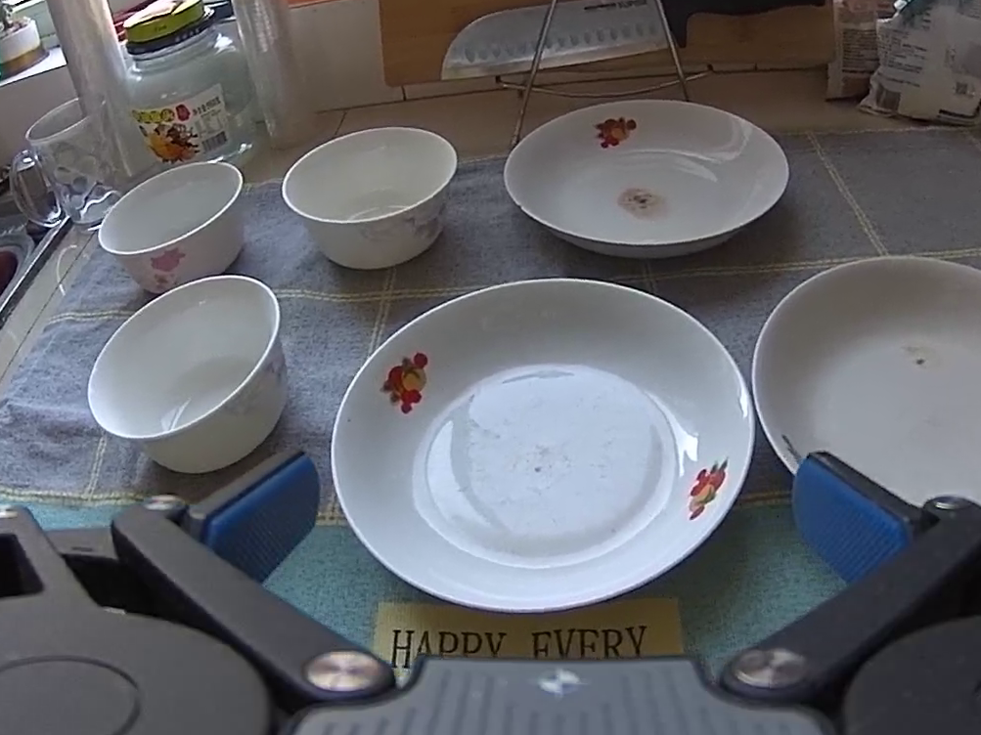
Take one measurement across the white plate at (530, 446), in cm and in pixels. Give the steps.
Real span ~ 17.6 cm
Opposite edges: (333, 480), (750, 410)
Span in the image = sqrt((750 - 333)**2 + (480 - 410)**2) = 423 px
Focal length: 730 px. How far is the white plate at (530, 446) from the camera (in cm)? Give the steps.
Depth = focal length * real span / span in the image = 730 * 17.6 / 423 = 30.4 cm
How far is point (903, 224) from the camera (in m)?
0.43
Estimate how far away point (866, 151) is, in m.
0.51
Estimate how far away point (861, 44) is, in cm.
55.0
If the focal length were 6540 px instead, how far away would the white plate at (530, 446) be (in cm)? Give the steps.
Depth = focal length * real span / span in the image = 6540 * 17.6 / 423 = 272.1 cm
